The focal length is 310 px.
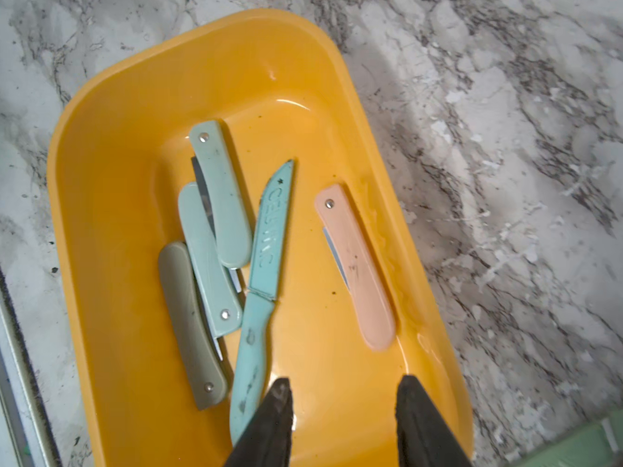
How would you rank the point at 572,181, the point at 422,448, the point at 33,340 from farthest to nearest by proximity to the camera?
the point at 33,340
the point at 572,181
the point at 422,448

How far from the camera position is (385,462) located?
0.178 meters

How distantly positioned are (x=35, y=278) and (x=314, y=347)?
21.1 cm

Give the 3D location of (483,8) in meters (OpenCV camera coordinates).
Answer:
(0.123, -0.149, 0.207)

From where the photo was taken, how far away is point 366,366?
0.635 feet

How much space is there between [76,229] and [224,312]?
0.292 ft

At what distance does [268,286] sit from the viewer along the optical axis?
0.204 meters

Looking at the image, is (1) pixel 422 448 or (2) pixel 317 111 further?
(2) pixel 317 111

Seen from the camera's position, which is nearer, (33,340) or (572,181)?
(572,181)

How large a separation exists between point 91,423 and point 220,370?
6.7 centimetres

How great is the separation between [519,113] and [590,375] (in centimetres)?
15.6

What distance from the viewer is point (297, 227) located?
212 mm

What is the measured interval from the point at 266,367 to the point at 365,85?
18.8 centimetres

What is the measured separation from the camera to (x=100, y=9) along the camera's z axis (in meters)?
0.263

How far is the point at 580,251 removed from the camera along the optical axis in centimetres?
18.2

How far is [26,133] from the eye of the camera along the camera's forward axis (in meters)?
0.263

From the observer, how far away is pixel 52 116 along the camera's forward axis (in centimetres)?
26.0

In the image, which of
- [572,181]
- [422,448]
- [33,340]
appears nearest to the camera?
[422,448]

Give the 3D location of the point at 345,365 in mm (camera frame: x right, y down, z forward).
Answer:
(22, 75, 196)

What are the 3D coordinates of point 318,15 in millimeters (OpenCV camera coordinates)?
(6, -153, 228)

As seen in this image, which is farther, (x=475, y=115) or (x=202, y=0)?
(x=202, y=0)

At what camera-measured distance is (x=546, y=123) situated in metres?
0.193
